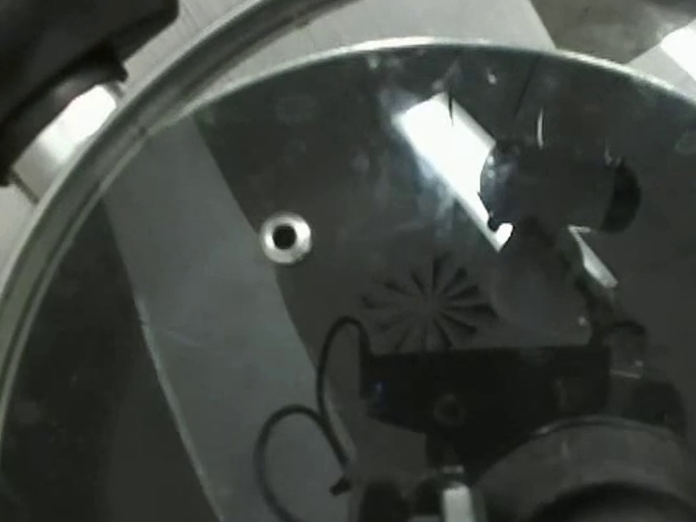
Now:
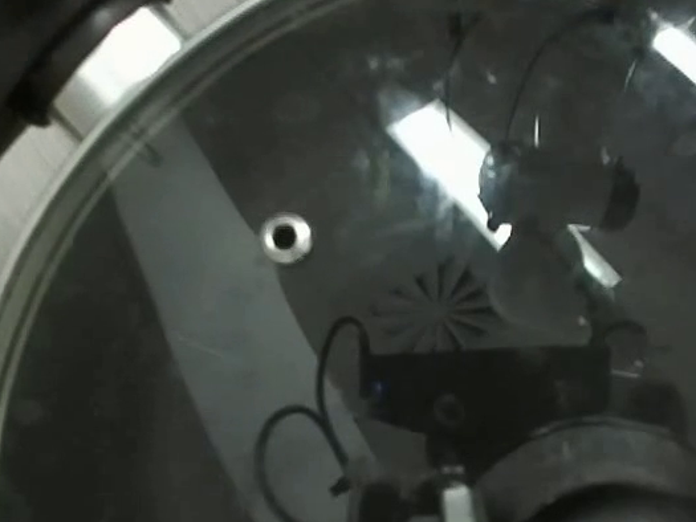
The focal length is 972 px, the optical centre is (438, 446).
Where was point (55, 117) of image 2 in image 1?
[13, 179]
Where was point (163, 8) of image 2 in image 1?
[117, 86]
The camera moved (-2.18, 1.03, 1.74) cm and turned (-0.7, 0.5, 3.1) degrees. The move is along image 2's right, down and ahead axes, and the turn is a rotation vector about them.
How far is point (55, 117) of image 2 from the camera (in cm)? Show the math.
Match in image 1: (13, 179)
Lens distortion: small
Corrected for the turn = (13, 179) rotated by (0.7, -0.5, -3.1) degrees = (-13, 189)
Parallax in y = 189 - 117 = 72 px
Pixels from centre = 189 - 446 = -257 px
Depth = (focal length × move down - pixels from centre × move ahead) / parallax = (972 × 1.03 - (-257) × 1.74) / 72 = (1001.16 - (-447.18)) / 72 = 1448.34 / 72 = 20.1 cm
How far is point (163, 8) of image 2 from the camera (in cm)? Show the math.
Match in image 1: (117, 86)
Lens distortion: small
Corrected for the turn = (117, 86) rotated by (0.7, -0.5, -3.1) degrees = (87, 90)
Parallax in y = 90 - 8 = 82 px
Pixels from centre = 90 - 446 = -356 px
Depth = (focal length × move down - pixels from centre × move ahead) / parallax = (972 × 1.03 - (-356) × 1.74) / 82 = (1001.16 - (-619.44)) / 82 = 1620.6 / 82 = 19.8 cm
